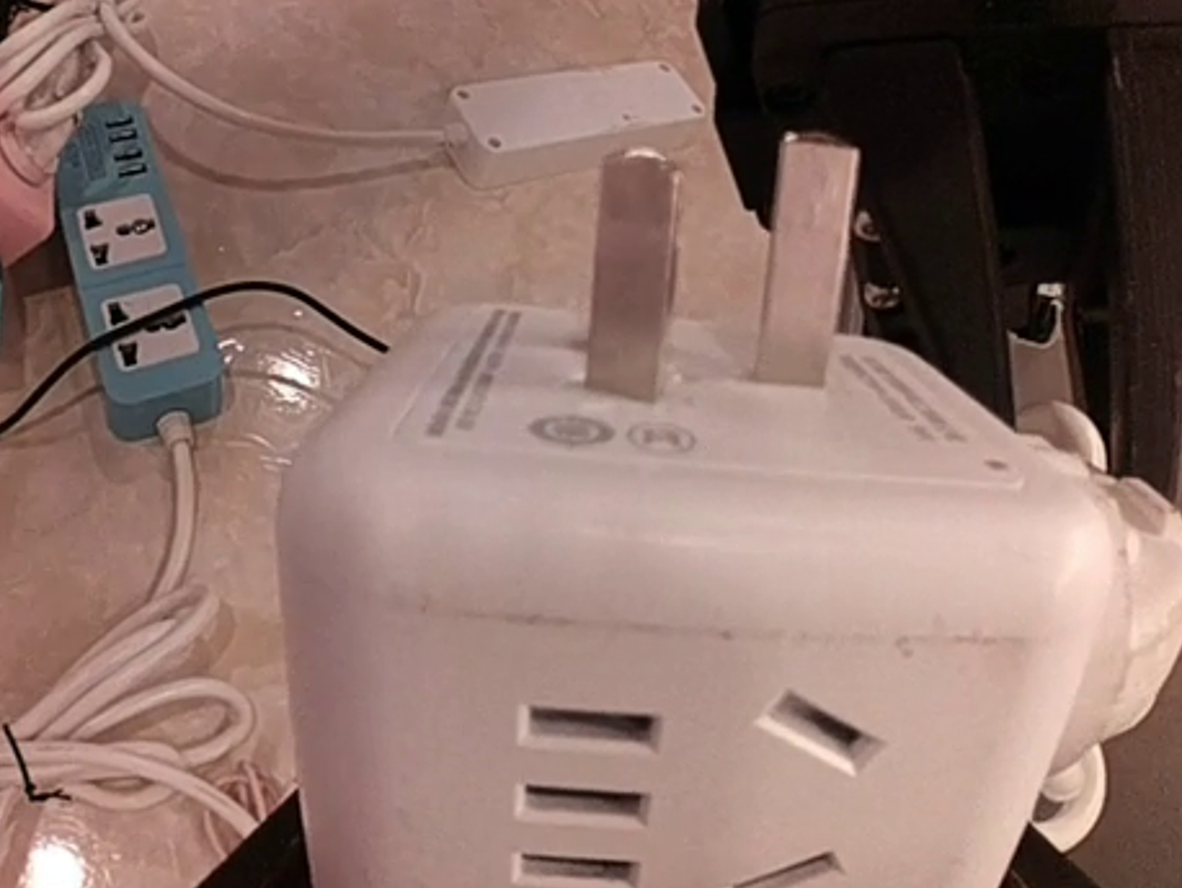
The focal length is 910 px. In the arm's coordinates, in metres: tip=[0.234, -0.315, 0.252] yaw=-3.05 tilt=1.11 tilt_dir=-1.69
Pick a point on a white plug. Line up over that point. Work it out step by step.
White plug: pixel (705, 649)
Where the gripper would land: (635, 816)
Gap right in the picture ≈ -0.017 m, ignoring height (the point only appears right of the landing spot because of the viewpoint)
Gap up in the picture ≈ 0.004 m
Picture right, in the arm's axes = (cos(yaw), sin(yaw)) = (cos(-3.05), sin(-3.05)) = (-0.996, -0.091)
Picture up, in the arm's axes = (-sin(yaw), cos(yaw)) = (0.091, -0.996)
Move = gap right × picture right + gap up × picture up = -0.017 × (-0.996, -0.091) + 0.004 × (0.091, -0.996) = (0.017, -0.002) m
New position = tip + move = (0.234, -0.315) + (0.017, -0.002) = (0.251, -0.317) m
Length of the move = √(0.017² + (-0.002)²) = 0.017 m
Lined up already (within 0.02 m)? 0.017 < 0.02, so yes
